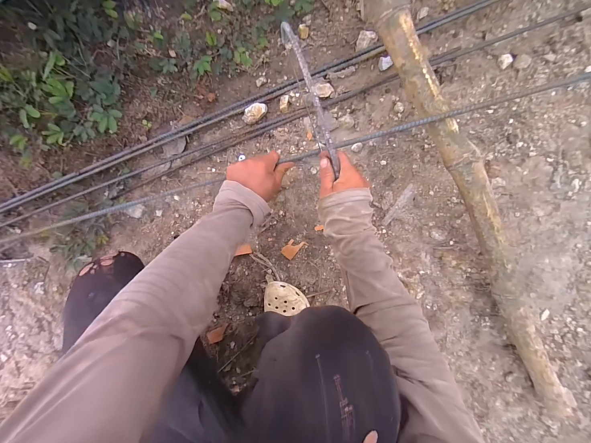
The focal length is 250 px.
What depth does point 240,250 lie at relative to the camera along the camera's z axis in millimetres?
616

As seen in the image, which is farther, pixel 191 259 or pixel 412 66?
pixel 412 66

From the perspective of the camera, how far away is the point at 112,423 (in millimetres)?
185

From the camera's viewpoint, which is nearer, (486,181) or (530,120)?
(486,181)

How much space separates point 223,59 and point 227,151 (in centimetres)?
19.7

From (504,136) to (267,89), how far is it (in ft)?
1.788

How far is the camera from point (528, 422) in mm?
602

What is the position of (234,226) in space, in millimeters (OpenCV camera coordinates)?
(-97, 9, 393)

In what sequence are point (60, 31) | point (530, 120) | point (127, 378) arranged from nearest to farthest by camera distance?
point (127, 378) < point (60, 31) < point (530, 120)

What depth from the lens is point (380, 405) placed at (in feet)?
0.656

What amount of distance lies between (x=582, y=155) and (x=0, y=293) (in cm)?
143.1

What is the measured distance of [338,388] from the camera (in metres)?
0.200

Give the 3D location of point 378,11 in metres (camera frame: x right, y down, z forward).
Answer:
(0.138, -0.347, 0.411)

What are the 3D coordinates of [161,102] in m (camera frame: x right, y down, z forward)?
(-0.305, -0.270, 0.565)

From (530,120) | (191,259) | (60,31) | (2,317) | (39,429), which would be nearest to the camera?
(39,429)

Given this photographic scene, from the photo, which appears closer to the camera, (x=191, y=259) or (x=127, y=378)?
(x=127, y=378)

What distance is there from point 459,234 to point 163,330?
61.7 cm

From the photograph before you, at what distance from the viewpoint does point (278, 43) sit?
1.804ft

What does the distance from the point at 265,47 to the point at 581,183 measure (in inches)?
29.82

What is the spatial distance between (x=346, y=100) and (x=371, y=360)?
51.6 centimetres

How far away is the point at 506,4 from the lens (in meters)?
0.546

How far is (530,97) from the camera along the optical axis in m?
0.550

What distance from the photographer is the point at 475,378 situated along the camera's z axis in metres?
0.612
